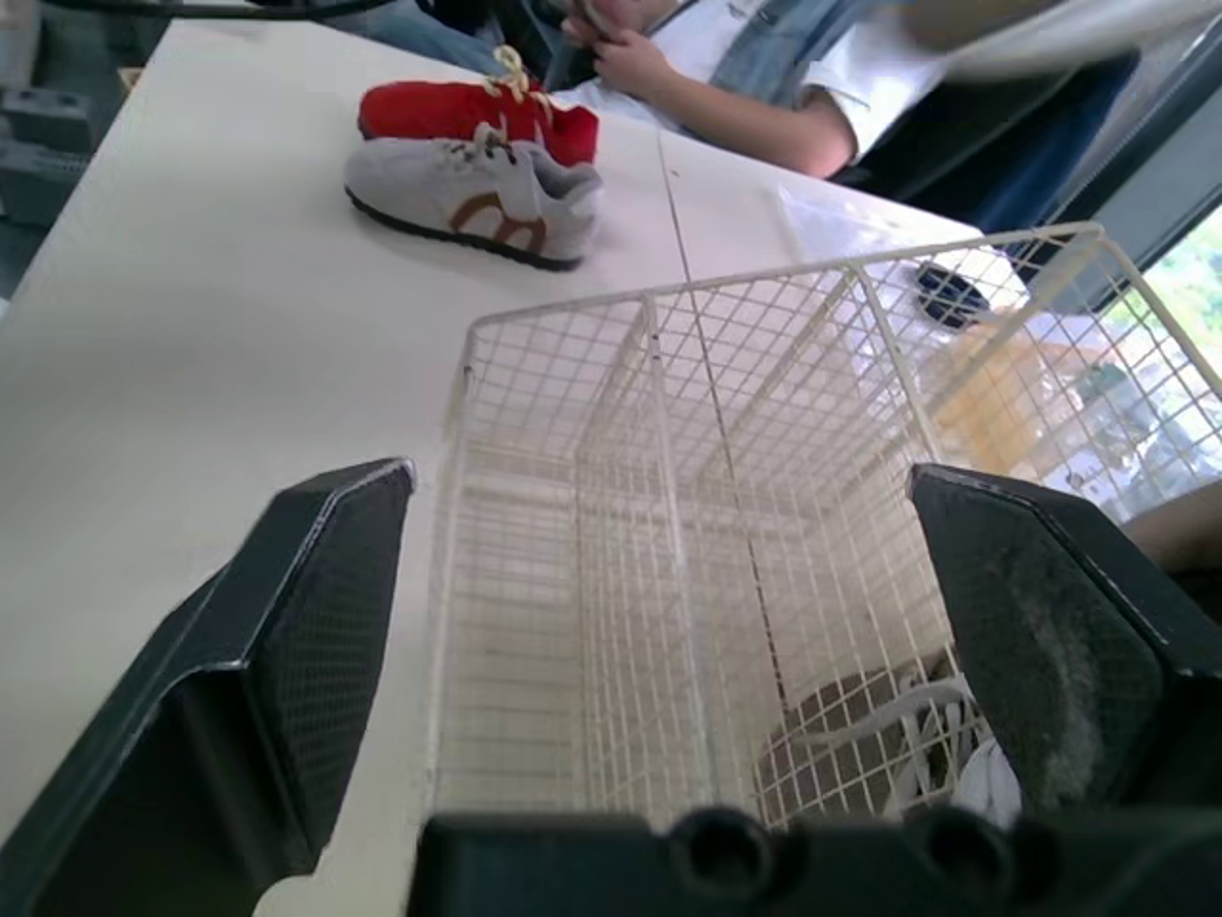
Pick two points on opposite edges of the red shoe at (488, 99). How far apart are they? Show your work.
Physical size ≈ 13.3 cm
Edge pixels: (383, 85), (592, 113)
Size in the image = √((592 − 383)² + (113 − 85)²) = 211 px
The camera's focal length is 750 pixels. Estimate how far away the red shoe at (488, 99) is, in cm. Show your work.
Distance from the camera = focal length × physical size / size in the image = 750 × 13.3 / 211 = 47.3 cm
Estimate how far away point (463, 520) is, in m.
0.336
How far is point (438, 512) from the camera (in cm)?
33.4
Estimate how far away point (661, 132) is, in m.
0.641
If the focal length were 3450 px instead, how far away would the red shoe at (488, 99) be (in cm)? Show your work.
Distance from the camera = focal length × physical size / size in the image = 3450 × 13.3 / 211 = 217.5 cm
